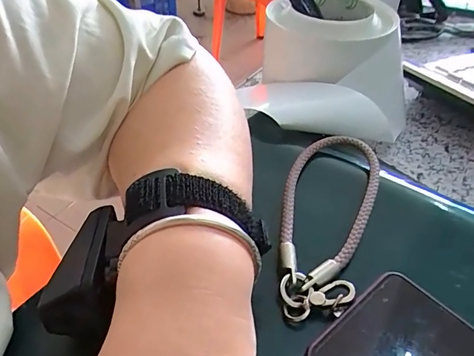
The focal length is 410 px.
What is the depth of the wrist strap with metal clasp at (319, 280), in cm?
27.4
